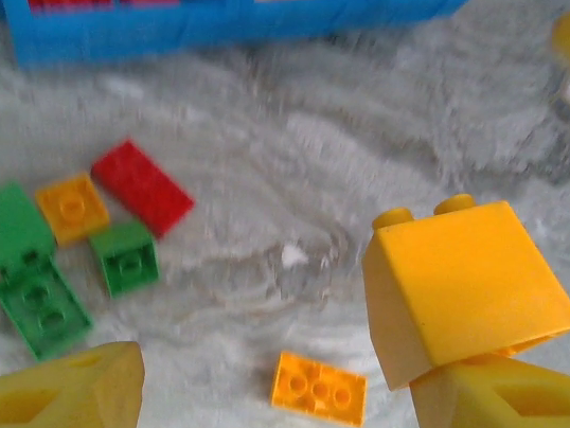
lens-to-spot at (498, 178) distance	45.5 cm
viewer distance to the spot at (318, 174)	35.3 cm
the spot at (167, 356) depth value	25.2 cm
the spot at (545, 253) z distance from camera	44.1 cm
